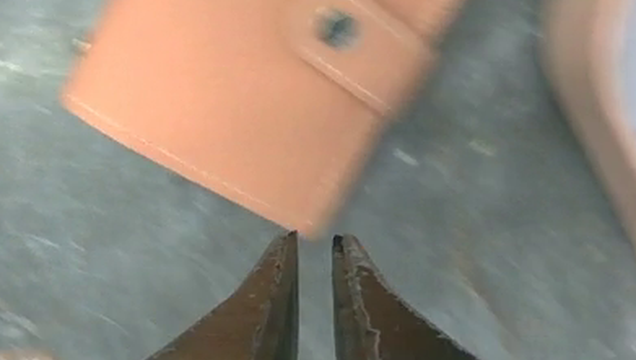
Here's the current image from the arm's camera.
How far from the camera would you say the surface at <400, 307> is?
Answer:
Estimated at 4.0 in.
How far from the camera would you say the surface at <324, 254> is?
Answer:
Estimated at 8.9 in.
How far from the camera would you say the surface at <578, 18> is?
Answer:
Estimated at 6.9 in.
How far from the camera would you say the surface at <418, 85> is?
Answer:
Estimated at 8.3 in.
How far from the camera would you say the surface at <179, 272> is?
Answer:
Estimated at 8.7 in.
